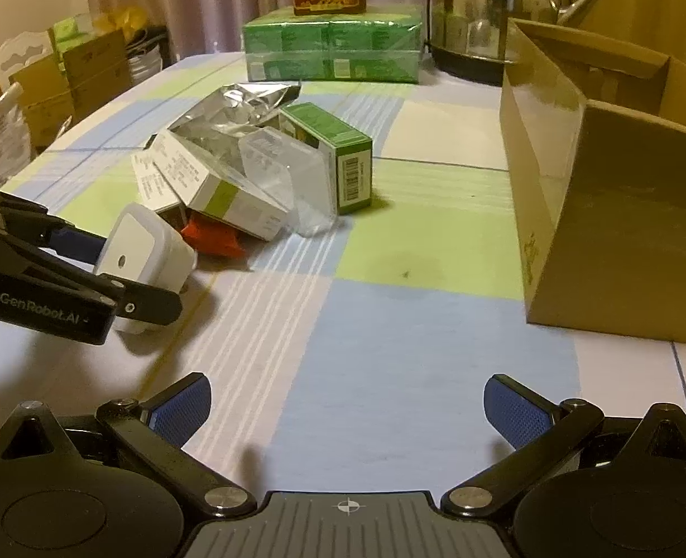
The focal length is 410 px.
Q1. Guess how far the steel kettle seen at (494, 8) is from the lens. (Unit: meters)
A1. around 0.494 m

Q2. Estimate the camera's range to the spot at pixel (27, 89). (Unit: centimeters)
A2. around 92.5 cm

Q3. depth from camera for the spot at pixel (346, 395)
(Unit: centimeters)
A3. around 19.3 cm

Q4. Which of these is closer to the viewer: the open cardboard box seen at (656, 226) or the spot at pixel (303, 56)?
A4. the open cardboard box seen at (656, 226)

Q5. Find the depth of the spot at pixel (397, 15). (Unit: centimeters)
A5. around 52.7 cm

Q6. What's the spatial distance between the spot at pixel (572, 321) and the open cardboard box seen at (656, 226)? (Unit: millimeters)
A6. around 75 mm

